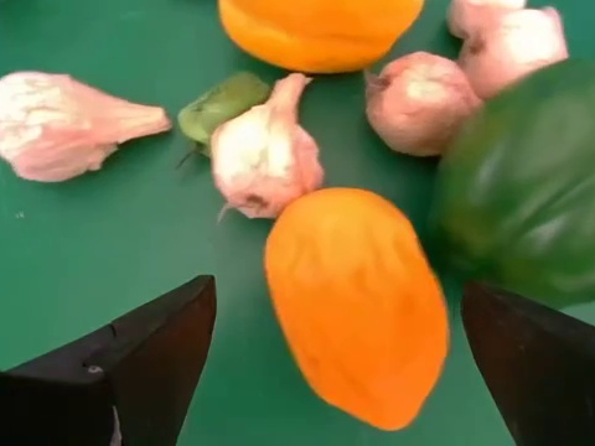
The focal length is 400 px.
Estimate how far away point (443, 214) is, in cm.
13.4
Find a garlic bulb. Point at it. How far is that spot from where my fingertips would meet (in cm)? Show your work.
Where the fingertips would meet: pixel (327, 297), depth ≈ 11.0 cm
Garlic bulb: pixel (56, 124), depth ≈ 15.0 cm
Ahead = object depth - fingertip depth = 15.0 - 11.0 = 4.0 cm
Right of the fingertips ≈ -9.8 cm
Down from the fingertips ≈ -5.8 cm
Straight-line distance = sqrt(ahead^2 + right^2 + down^2) = sqrt(4.0^2 + (-9.8)^2 + (-5.8)^2) = 12.1 cm
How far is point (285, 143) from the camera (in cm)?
14.3
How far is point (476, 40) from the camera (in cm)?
17.1
